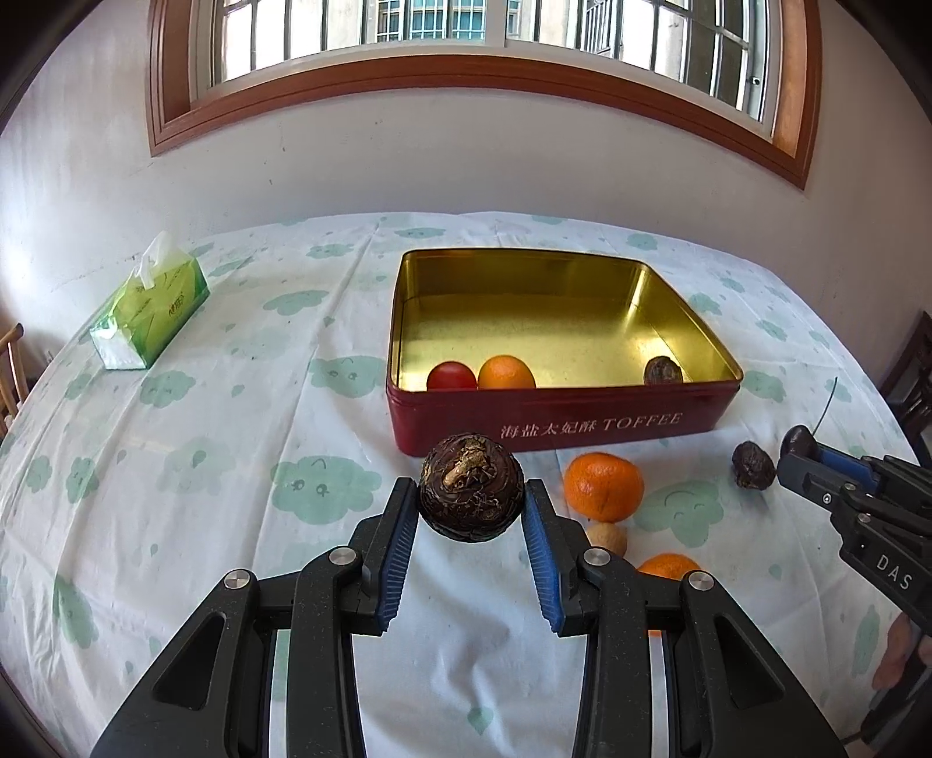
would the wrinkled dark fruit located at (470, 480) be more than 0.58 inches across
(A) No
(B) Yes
(B)
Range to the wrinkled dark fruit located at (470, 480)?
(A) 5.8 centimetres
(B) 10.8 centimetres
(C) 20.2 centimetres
(B)
